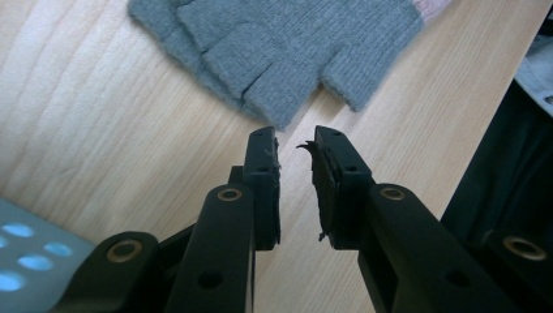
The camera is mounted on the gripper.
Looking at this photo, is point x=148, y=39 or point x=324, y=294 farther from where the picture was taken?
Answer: That would be point x=324, y=294.
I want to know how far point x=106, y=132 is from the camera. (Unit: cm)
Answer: The camera is 12.9 cm from point x=106, y=132.
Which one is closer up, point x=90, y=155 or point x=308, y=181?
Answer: Should be point x=90, y=155.
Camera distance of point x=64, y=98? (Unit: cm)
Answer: Depth: 12.5 cm.
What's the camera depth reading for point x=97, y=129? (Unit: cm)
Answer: 12.8 cm, roughly.
